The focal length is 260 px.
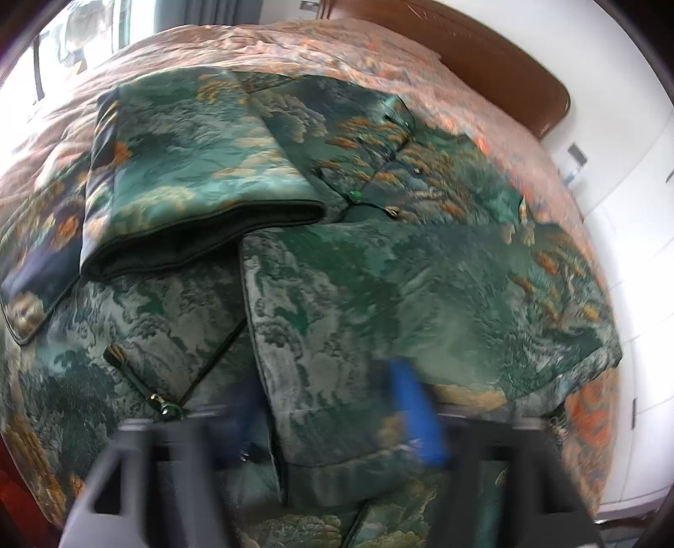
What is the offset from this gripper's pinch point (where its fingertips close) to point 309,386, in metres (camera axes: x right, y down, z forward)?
(-0.010, 0.000, -0.035)

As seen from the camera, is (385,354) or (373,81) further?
(373,81)

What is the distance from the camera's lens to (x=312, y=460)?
0.08m

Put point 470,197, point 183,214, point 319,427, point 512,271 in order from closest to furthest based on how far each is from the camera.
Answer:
1. point 319,427
2. point 183,214
3. point 512,271
4. point 470,197

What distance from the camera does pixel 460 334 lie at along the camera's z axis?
132 millimetres

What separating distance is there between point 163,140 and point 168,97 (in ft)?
0.27

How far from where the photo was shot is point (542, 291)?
169 mm

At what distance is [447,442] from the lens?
67 millimetres

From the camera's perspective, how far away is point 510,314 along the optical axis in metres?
0.15

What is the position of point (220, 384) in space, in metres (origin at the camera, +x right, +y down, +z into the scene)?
(-0.051, 0.043, 0.105)

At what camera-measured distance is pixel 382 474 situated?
8.4 cm

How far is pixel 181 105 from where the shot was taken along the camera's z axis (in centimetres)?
16.1

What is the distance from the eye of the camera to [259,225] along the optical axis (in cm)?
13.1

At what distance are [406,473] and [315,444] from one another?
41mm

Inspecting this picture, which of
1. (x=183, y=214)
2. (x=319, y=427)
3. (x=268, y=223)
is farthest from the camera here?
(x=268, y=223)

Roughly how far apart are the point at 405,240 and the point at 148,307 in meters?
0.16

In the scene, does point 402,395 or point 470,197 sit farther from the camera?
point 470,197

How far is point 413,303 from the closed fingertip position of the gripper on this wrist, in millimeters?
52

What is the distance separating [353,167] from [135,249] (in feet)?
0.65

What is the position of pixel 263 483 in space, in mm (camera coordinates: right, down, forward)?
(-30, 83, 86)

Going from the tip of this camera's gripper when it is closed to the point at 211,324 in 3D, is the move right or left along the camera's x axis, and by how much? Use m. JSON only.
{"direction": "left", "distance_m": 0.060}

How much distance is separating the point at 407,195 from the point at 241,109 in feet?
0.58

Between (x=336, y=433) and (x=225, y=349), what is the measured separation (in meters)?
0.07

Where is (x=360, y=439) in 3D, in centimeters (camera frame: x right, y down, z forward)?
(1.1, 5.7, 8.8)

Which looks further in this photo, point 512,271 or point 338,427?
point 512,271

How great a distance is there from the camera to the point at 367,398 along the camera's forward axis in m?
0.10

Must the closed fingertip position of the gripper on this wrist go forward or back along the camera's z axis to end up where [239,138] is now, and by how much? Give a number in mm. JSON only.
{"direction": "forward", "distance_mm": 27}
